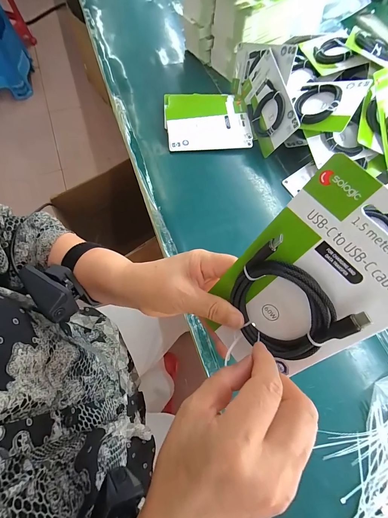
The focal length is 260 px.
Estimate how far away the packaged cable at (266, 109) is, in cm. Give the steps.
Edge pixels: (270, 49), (264, 157)
Actual size ≈ 22.5 cm
Size in pixels = √((270 - 264)² + (157 - 49)²) = 108 px
Depth = focal length · actual size / size in pixels = 260 · 22.5 / 108 = 54.2 cm
